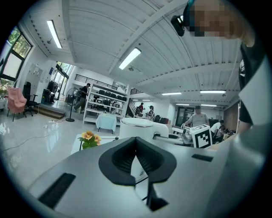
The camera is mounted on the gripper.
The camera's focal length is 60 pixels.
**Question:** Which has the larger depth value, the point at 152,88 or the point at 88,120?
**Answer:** The point at 152,88.

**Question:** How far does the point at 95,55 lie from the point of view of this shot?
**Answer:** 6.3 feet.

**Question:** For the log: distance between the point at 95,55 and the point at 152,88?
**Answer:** 12.3 feet.

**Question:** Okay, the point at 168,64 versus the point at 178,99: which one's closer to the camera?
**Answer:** The point at 168,64.

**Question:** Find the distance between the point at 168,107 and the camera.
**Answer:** 15.0 feet.

